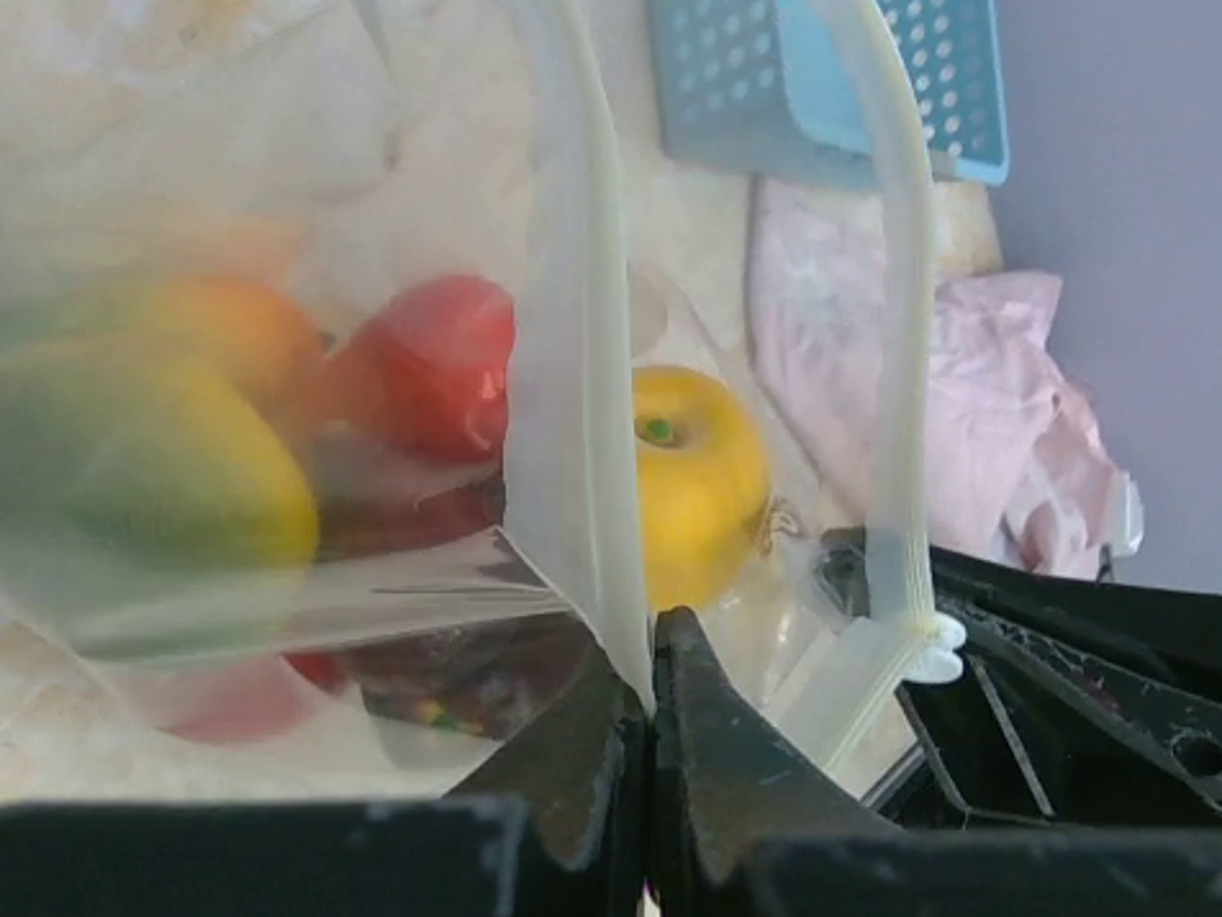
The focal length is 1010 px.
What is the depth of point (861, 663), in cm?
20.6
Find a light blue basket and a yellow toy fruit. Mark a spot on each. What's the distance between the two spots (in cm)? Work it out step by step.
Light blue basket: pixel (758, 101), depth ≈ 44.1 cm
Yellow toy fruit: pixel (702, 461), depth ≈ 23.0 cm
Gap in the image plane ≈ 17.1 cm
Depth gap = 44.1 − 23.0 = 21.1 cm
Straight-line distance = √(gap in the image plane² + depth gap²) = √(17.1² + 21.1²) = 27.2 cm
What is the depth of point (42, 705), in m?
0.29
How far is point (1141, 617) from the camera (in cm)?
20.1
